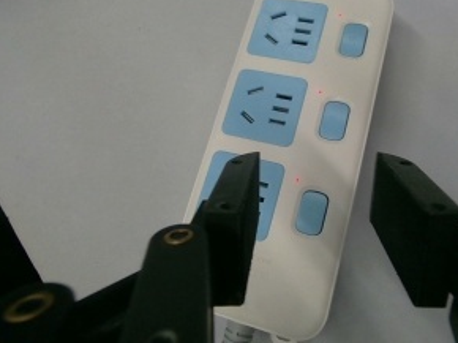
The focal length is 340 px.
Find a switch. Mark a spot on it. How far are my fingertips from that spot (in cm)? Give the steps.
Where the fingertips would meet: pixel (309, 173), depth: about 11.2 cm
Switch: pixel (313, 204), depth: about 14.5 cm
Forward = object depth - fingertip depth = 14.5 - 11.2 = 3.3 cm
Right of the fingertips: about 0.4 cm
Down from the fingertips: about 1.5 cm
Distance = sqrt(forward^2 + right^2 + down^2) = sqrt(3.3^2 + 0.4^2 + 1.5^2) = 3.6 cm
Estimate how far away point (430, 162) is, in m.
0.171
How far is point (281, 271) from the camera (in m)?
0.140
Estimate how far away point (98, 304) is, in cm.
6.2
